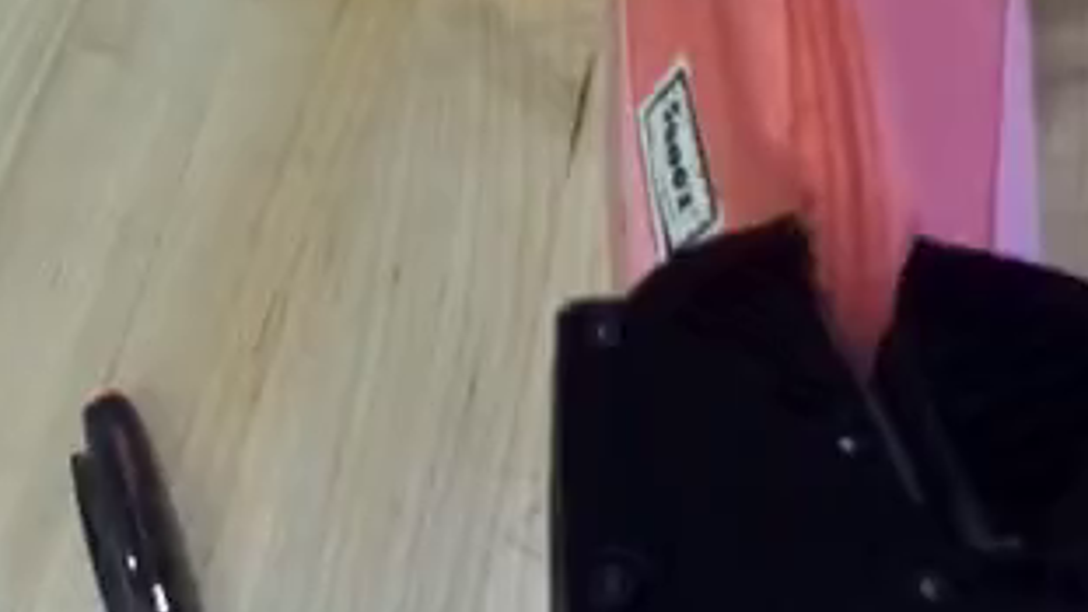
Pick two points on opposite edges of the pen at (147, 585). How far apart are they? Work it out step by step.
Real size ≈ 1.7 cm
Endpoints: (103, 598), (190, 573)
Size in pixels = √((190 - 103)² + (598 - 573)²) = 91 px
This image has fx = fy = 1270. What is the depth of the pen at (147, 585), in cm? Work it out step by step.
Depth = focal length × real size / size in pixels = 1270 × 1.7 / 91 = 23.7 cm
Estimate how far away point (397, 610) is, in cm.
24.6
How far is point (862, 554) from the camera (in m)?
0.107
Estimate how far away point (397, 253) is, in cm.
28.5
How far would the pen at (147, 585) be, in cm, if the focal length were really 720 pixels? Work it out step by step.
Depth = focal length × real size / size in pixels = 720 × 1.7 / 91 = 13.5 cm
